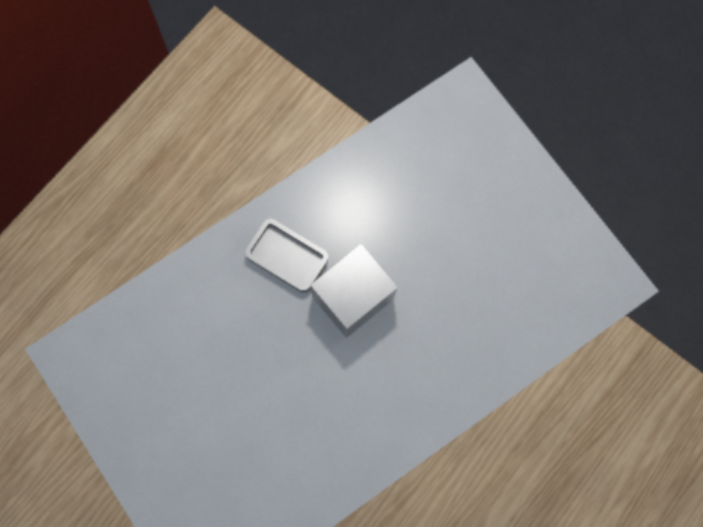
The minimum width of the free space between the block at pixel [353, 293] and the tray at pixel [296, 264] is 0.7 centimeters.
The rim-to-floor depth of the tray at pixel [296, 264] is 1.1 centimeters.
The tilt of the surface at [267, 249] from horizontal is 0 degrees.
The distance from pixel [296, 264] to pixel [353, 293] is 9.4 centimeters.
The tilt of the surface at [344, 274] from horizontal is 0 degrees.
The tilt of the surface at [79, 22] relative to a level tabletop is 90 degrees.
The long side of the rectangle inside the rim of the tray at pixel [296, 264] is 7.1 centimeters.
